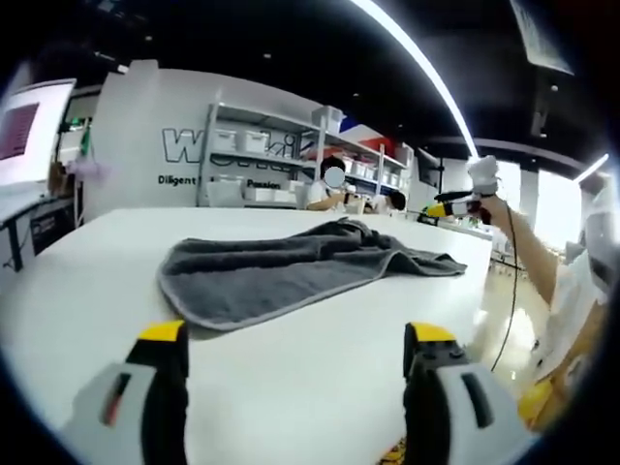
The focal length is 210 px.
The 3D distance between the surface at (429, 100) and the white table at (320, 387) comes to 442 cm.
The 3D distance between the grey towel at (291, 269) and the surface at (387, 263) comes to 18 cm.
The 3D distance between the surface at (246, 198) and the surface at (250, 135) comes to 87 cm.
The 3D distance between the surface at (232, 399) and the surface at (178, 184) comes to 274 cm.
